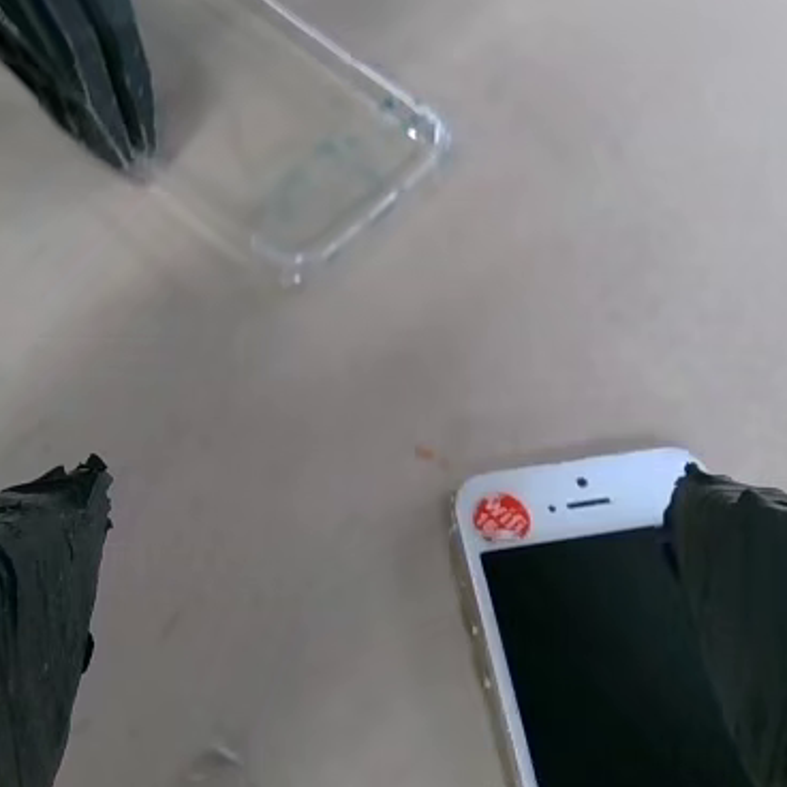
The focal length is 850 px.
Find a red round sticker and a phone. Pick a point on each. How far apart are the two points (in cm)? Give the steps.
Red round sticker: pixel (499, 516), depth ≈ 16.9 cm
Phone: pixel (548, 580), depth ≈ 16.4 cm
Difference in the image plane ≈ 1.5 cm
Depth difference = 16.9 - 16.4 = 0.5 cm
Distance = √(difference in the image plane² + depth difference²) = √(1.5² + 0.5²) = 1.6 cm
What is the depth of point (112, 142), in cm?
18.9
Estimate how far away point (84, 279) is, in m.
0.186
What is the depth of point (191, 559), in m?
0.163
